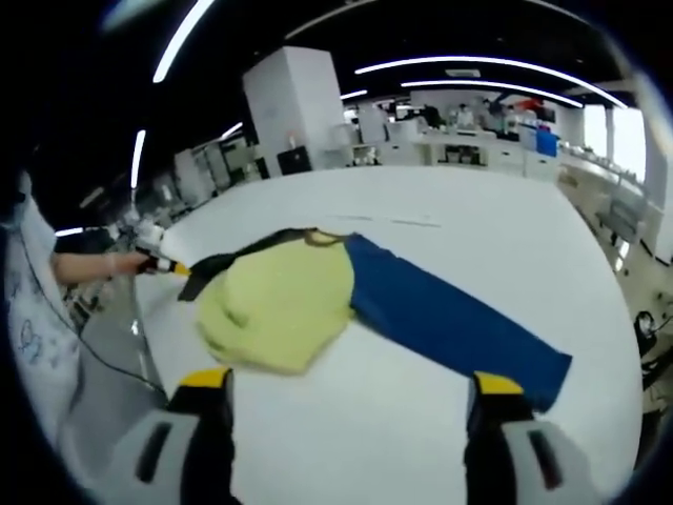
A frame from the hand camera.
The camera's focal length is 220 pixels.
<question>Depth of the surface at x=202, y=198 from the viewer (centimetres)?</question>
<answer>about 470 cm</answer>
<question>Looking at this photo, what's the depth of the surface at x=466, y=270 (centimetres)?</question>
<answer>about 33 cm</answer>
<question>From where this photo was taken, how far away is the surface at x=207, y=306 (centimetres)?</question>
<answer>about 36 cm</answer>
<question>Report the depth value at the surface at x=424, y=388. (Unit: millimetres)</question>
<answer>about 200 mm</answer>
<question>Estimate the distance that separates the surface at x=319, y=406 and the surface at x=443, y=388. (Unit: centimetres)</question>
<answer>about 13 cm</answer>
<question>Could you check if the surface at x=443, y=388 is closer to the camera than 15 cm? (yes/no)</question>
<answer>no</answer>
